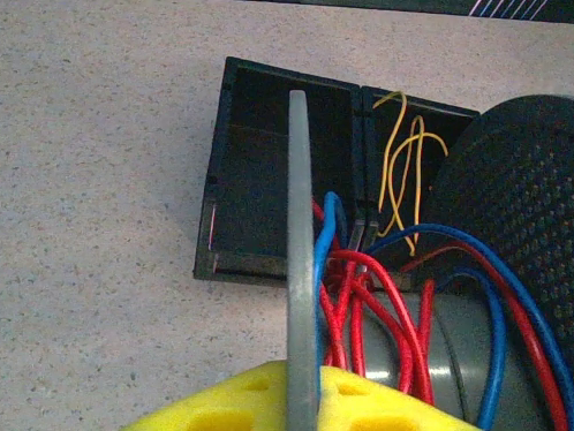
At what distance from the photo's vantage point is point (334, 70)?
517 millimetres

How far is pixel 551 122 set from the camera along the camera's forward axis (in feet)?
0.34

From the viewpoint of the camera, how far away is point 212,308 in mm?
359

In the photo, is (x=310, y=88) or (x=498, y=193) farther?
(x=310, y=88)

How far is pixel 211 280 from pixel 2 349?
151 mm

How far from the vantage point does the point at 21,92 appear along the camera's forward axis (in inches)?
16.10

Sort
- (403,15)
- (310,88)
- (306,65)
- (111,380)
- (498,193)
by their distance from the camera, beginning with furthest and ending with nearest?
1. (403,15)
2. (306,65)
3. (310,88)
4. (111,380)
5. (498,193)

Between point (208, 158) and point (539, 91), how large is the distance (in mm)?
458

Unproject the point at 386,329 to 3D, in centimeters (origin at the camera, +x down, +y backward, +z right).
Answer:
(2.9, -11.5, 2.6)

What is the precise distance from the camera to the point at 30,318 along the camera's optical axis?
1.067ft

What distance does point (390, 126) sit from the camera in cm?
41.4

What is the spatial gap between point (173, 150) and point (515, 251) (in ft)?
1.15

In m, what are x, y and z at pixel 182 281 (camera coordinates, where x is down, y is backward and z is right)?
(0.054, -0.363, -0.084)

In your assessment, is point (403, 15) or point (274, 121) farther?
point (403, 15)

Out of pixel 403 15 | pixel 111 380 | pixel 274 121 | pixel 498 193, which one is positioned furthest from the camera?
pixel 403 15

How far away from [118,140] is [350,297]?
0.35 meters

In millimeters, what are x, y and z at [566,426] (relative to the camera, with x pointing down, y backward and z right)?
(45, -93, 60)

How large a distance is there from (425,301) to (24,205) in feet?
1.13

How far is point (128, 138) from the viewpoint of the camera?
41.3 cm

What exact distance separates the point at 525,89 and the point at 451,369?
583mm

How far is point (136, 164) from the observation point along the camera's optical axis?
402mm

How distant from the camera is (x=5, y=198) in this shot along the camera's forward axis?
36.1cm

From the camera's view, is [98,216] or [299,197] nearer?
[299,197]
